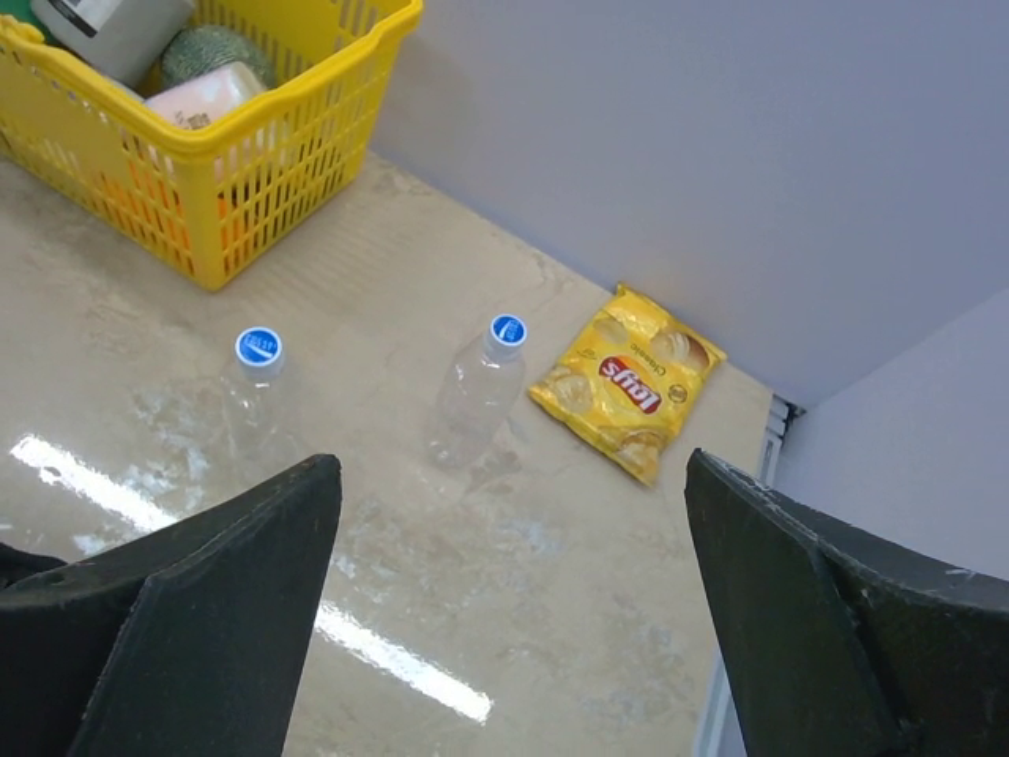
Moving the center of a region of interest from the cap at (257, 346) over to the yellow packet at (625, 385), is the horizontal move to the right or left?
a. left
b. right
b.

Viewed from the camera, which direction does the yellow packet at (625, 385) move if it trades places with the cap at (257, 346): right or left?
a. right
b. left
b.

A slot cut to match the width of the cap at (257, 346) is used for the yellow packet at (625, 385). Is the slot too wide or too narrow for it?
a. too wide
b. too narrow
b.

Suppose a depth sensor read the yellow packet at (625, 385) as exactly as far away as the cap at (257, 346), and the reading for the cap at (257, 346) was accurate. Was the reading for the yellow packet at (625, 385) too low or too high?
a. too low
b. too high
a.

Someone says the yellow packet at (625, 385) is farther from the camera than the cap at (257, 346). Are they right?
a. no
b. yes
b.

